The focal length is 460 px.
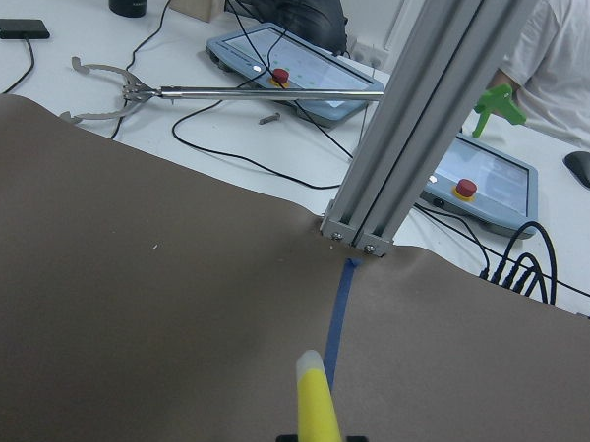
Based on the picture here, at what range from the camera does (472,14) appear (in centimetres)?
30.5

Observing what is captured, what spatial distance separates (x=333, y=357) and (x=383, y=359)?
4.2 cm

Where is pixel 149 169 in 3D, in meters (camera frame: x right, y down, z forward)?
(-0.140, -0.050, 0.438)

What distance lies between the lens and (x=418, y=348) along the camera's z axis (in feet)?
1.24

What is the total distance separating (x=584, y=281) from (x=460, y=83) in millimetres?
506

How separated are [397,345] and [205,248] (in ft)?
0.59

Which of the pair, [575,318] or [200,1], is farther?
[200,1]

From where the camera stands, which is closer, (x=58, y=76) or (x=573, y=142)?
(x=58, y=76)

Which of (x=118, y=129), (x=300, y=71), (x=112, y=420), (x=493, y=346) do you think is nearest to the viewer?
(x=112, y=420)

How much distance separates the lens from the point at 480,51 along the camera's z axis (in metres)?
0.32

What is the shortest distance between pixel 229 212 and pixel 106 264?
0.397 feet

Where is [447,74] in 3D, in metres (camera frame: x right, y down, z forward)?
(0.109, -0.105, 0.327)

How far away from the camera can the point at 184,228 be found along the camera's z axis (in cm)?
39.7

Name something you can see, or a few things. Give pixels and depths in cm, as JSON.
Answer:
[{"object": "metal post", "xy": [408, 129], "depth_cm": 35.4}]

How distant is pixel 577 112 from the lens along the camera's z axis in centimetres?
124.0

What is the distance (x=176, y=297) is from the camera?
346 mm

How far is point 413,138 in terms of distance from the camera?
35.9cm

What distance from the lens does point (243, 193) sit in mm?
449
